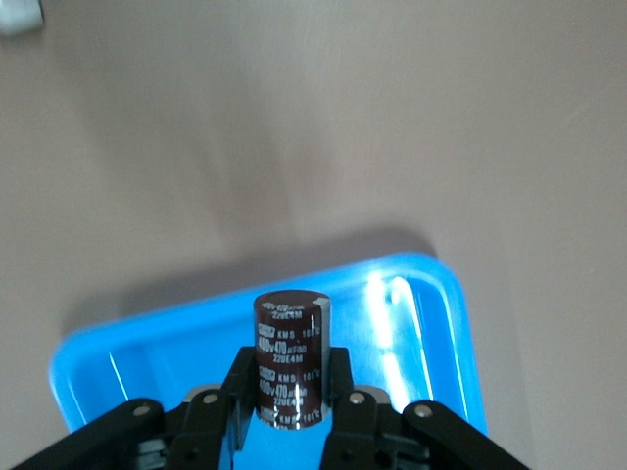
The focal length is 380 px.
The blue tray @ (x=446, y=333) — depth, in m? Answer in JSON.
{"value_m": 0.236}
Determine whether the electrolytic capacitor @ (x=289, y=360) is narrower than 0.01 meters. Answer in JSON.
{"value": false}
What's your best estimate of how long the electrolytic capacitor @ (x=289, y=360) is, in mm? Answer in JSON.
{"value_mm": 51}
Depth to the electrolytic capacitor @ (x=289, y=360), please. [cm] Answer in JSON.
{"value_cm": 13.5}
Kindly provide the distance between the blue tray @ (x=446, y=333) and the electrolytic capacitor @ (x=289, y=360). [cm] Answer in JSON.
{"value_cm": 13.6}
